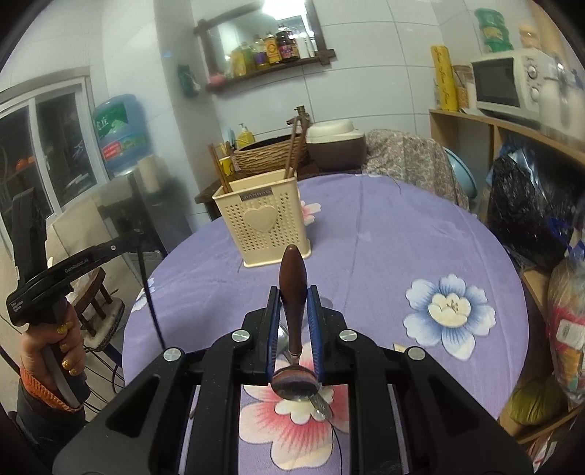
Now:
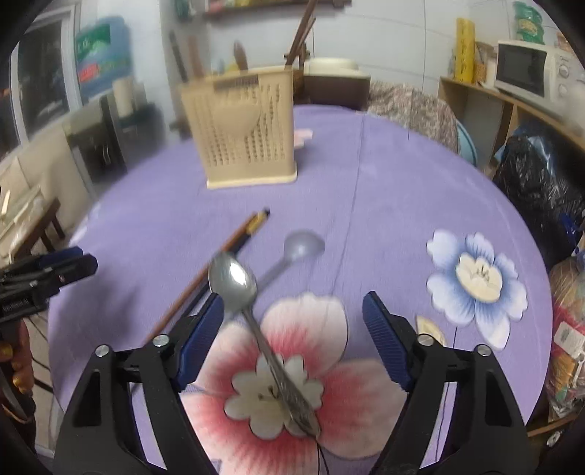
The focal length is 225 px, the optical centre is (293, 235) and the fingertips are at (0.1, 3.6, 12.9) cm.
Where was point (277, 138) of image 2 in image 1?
[292, 227]
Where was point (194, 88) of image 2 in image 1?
[225, 197]
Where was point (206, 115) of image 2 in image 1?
[238, 217]
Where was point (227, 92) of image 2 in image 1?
[251, 200]
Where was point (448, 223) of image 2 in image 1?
[426, 270]
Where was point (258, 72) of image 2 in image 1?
[270, 185]
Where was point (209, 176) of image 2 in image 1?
[245, 258]
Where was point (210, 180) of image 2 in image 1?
[246, 261]
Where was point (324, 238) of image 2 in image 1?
[332, 299]
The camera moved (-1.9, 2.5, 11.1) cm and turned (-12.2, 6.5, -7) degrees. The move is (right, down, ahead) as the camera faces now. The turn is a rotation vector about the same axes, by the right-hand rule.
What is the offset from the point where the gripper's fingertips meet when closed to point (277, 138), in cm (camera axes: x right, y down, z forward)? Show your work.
Match in image 1: (292, 227)
Lens distortion: too large to triangulate
Depth ≈ 26.1 cm
Right of the camera ≈ -1.9 cm
Down from the camera ≈ -12.1 cm
From the fingertips = (right, down, depth) - fingertips = (-1.9, -12.1, 26.1) - (0.1, 3.6, 12.9) = (-2.0, -15.7, 13.2) cm
Between the fingers? no
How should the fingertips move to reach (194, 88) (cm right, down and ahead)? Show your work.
Match in image 1: (225, 197)
Lens distortion: too large to triangulate
Depth ≈ 20.4 cm
Right of the camera ≈ -11.6 cm
Down from the camera ≈ -17.4 cm
From the fingertips = (right, down, depth) - fingertips = (-11.6, -17.4, 20.4) - (0.1, 3.6, 12.9) = (-11.7, -21.0, 7.5) cm
Between the fingers? no
